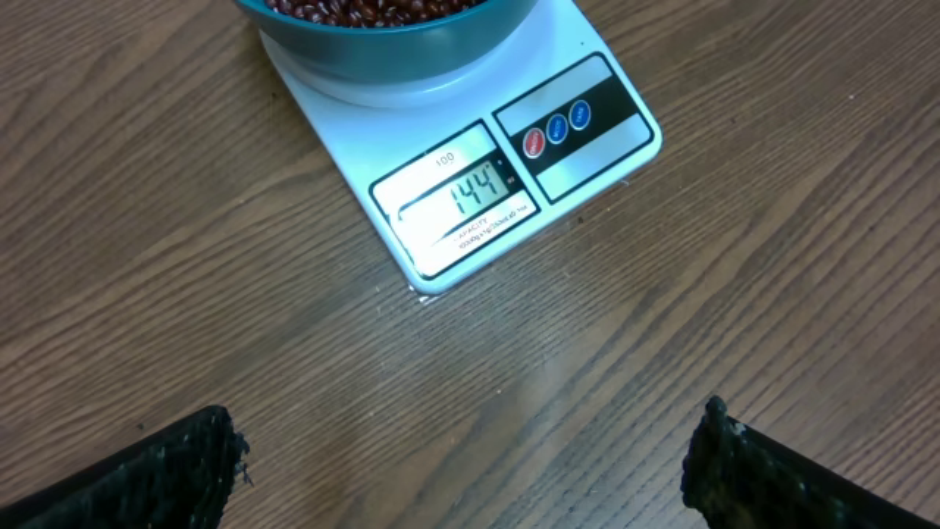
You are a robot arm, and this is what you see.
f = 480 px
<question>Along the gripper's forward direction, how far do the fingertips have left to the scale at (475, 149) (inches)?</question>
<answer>6.7 in.</answer>
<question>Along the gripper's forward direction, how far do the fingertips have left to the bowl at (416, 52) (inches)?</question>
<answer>4.8 in.</answer>
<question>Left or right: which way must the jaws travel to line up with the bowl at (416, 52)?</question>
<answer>Left.</answer>
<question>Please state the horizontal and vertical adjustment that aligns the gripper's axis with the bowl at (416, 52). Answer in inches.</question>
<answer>0.8 in left; 2.6 in up.</answer>
